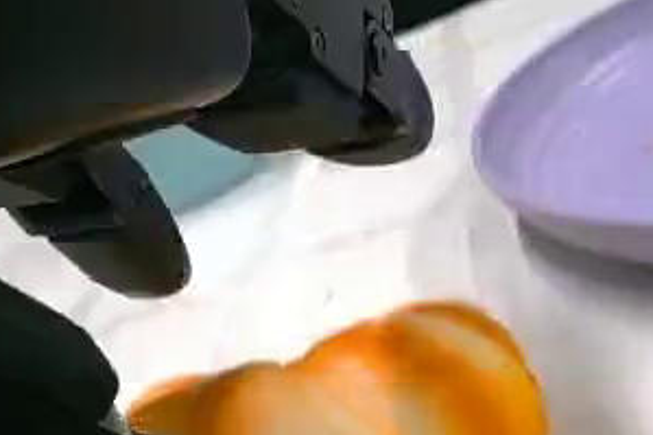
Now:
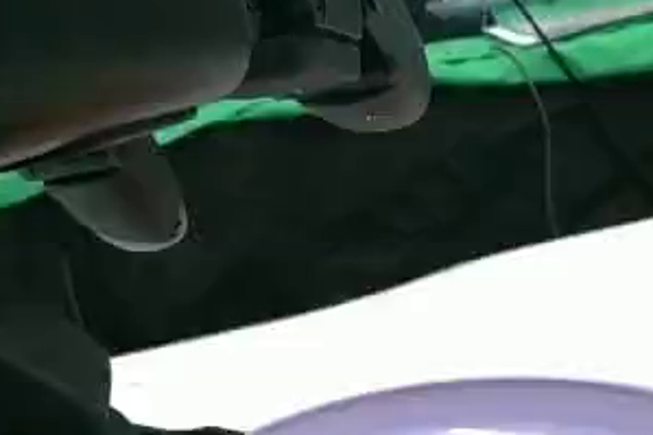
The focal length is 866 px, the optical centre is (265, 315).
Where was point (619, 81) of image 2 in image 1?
out of view
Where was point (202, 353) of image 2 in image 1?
[505, 5]
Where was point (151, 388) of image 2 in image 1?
[465, 40]
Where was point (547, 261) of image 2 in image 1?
out of view
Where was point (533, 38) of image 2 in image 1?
out of view
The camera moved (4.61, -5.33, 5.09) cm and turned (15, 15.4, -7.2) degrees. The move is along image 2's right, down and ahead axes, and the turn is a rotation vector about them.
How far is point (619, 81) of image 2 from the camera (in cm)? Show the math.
Match in image 1: out of view, so can't triangulate
Depth by eye ≈ 76.8 cm
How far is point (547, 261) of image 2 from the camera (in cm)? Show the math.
Match in image 1: out of view, so can't triangulate
Depth by eye ≈ 50.0 cm
